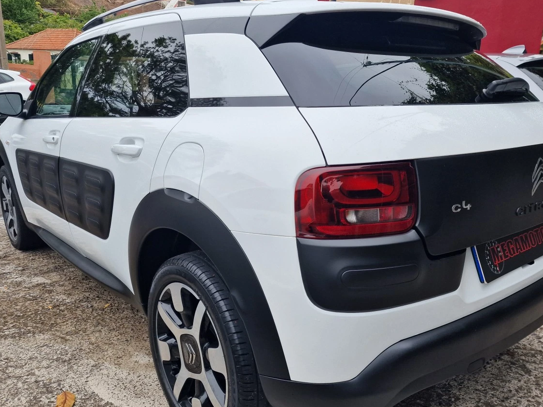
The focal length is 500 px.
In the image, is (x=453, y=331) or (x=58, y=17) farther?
(x=58, y=17)

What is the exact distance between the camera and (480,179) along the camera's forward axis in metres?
1.62

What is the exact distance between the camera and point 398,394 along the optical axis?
1566 mm

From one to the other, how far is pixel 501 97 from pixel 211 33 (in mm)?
1200

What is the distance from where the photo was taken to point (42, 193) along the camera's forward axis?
335cm

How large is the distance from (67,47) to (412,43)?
7.84ft

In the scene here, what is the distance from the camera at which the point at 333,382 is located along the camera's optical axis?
5.00 ft

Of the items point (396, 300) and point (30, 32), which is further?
point (30, 32)

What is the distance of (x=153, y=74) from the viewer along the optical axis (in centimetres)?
234

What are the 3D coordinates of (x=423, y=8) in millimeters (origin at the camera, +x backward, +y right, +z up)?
(-1961, 596, 764)

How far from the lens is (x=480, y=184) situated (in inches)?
63.7

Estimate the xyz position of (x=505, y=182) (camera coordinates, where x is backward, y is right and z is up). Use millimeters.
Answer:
(-1688, 802, 73)

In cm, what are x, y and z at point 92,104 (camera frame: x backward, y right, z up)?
(-280, -97, 54)

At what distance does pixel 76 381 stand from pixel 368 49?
208 cm

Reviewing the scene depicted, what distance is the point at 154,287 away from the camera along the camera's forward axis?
2140 mm

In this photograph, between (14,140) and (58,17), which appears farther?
(58,17)

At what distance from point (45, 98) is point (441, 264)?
3.04 metres

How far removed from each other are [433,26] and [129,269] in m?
1.74

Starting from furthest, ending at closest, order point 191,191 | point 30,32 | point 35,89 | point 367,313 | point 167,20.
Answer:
point 30,32 > point 35,89 > point 167,20 > point 191,191 > point 367,313

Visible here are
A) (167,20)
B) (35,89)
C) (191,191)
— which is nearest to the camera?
(191,191)

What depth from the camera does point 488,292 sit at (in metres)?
1.71

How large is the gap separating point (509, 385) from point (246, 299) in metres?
1.56

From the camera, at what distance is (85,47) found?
3096 millimetres
